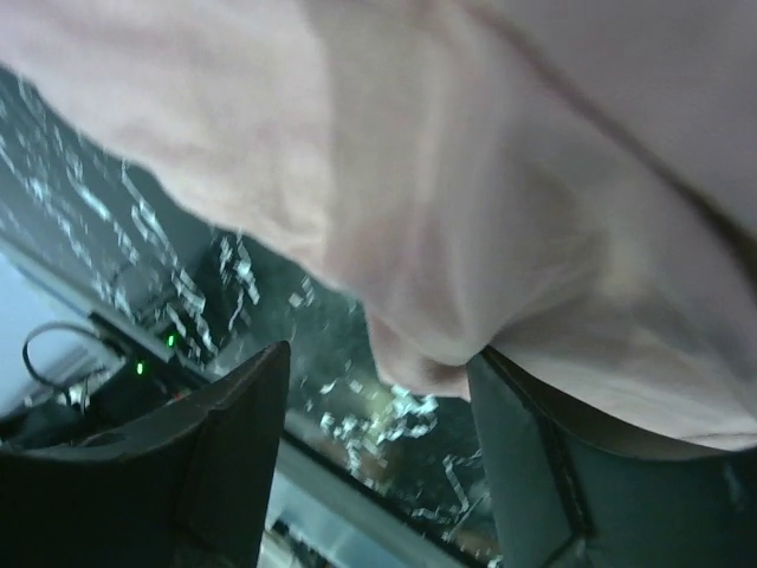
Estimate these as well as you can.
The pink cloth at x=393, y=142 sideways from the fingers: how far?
right 0.4 centimeters

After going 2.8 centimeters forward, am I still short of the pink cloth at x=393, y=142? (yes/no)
no

